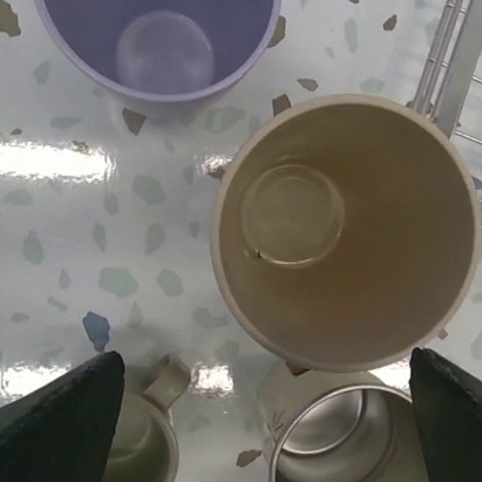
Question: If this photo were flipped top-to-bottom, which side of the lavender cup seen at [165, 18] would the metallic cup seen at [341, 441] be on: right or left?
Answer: right

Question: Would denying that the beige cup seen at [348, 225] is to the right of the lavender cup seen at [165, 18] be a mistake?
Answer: yes

